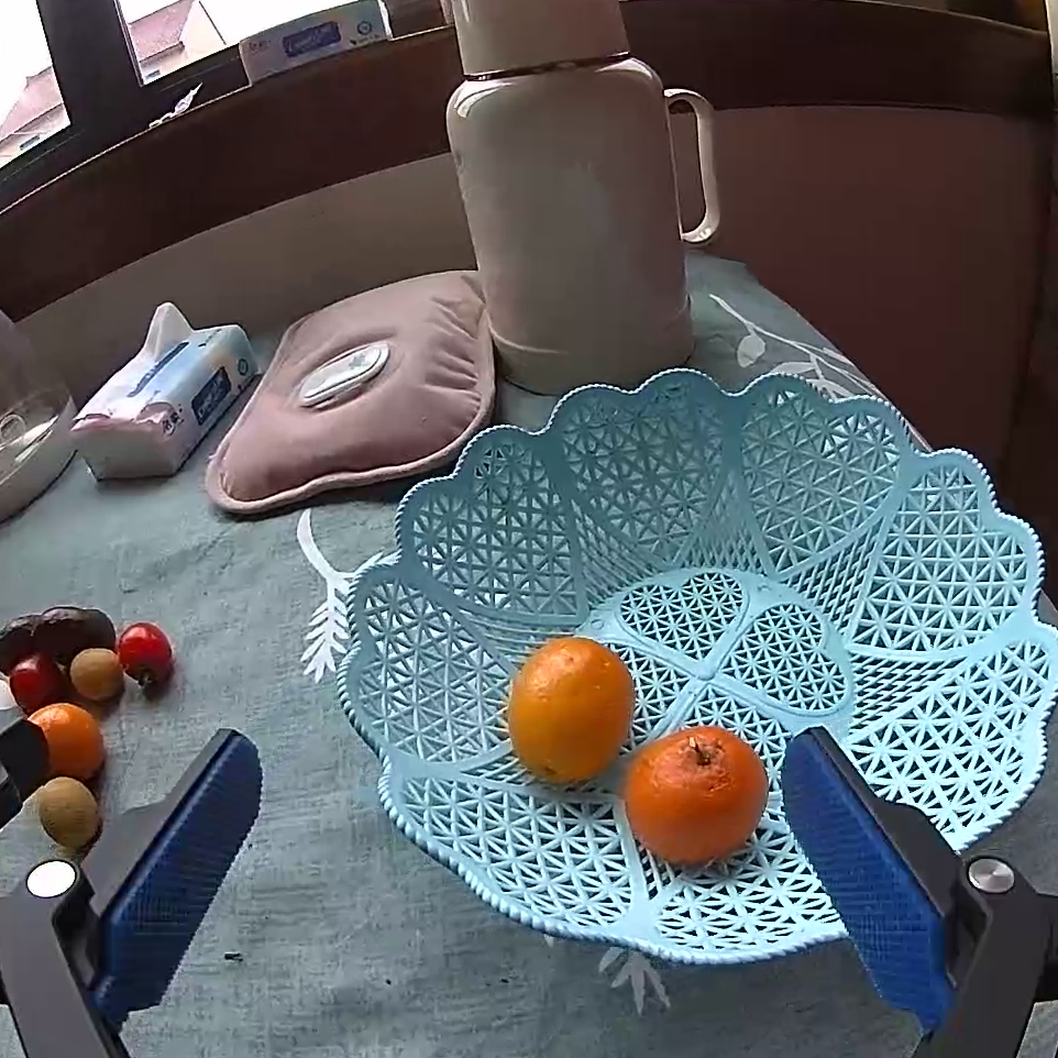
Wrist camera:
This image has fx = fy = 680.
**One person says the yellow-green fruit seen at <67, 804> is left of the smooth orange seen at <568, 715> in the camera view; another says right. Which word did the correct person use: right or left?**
left

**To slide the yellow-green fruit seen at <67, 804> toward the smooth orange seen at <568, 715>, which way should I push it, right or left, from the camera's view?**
right

